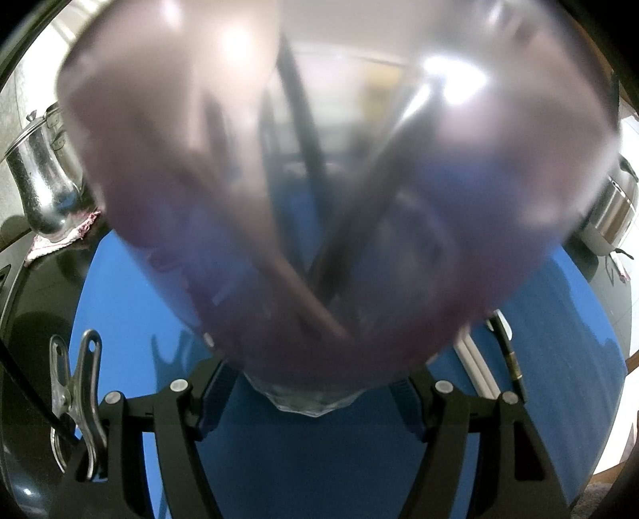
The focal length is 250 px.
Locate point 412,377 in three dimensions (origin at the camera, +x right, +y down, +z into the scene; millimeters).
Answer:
(37, 39, 78)

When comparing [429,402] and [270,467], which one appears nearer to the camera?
[429,402]

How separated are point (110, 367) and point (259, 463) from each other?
0.11 m

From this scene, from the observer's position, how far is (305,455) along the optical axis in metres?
0.09

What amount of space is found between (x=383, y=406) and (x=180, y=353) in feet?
0.38

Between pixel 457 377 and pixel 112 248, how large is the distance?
0.948ft

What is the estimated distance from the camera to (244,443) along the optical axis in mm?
95

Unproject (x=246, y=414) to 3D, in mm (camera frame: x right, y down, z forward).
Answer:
(-33, 71, 105)

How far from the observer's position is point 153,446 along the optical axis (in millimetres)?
82

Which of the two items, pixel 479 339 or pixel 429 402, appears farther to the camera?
pixel 479 339

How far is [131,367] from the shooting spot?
4.37 inches

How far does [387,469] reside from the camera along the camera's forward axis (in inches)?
3.45

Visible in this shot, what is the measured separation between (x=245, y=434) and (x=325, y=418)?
41mm

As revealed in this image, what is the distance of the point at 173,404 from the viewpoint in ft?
0.19

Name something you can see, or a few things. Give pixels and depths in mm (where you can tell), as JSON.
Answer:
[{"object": "gold band", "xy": [509, 355]}, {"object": "blue mat", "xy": [132, 304], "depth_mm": 138}, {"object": "white utensil", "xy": [475, 363], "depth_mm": 119}, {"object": "steel jug", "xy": [40, 180]}, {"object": "clear plastic cup", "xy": [320, 192]}, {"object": "small cloth", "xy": [60, 240]}]

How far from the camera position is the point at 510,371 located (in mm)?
116

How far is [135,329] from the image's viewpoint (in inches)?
5.00
